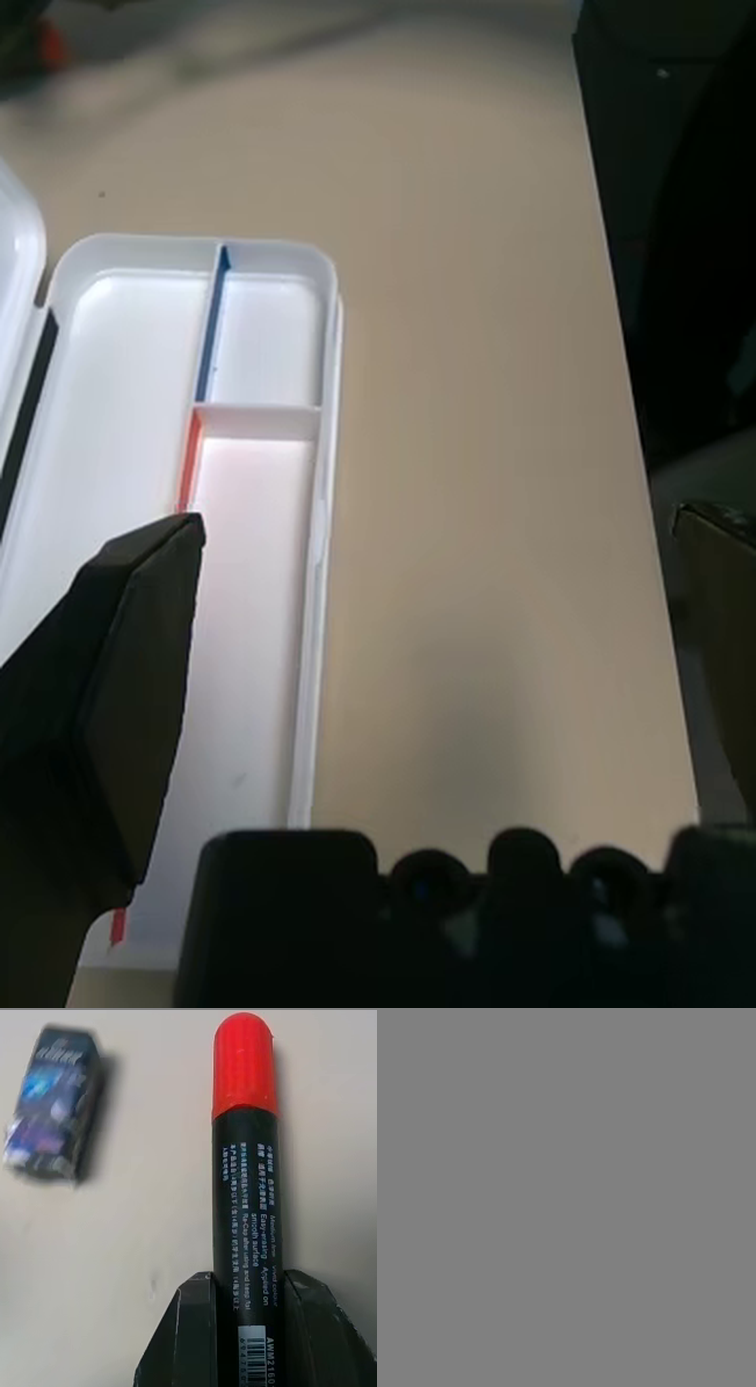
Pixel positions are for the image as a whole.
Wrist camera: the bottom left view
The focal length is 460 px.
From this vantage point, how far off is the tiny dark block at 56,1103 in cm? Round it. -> about 13 cm
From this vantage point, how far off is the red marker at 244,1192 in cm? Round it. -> about 12 cm
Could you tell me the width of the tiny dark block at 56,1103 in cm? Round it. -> about 2 cm
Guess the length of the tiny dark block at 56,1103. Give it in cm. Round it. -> about 5 cm
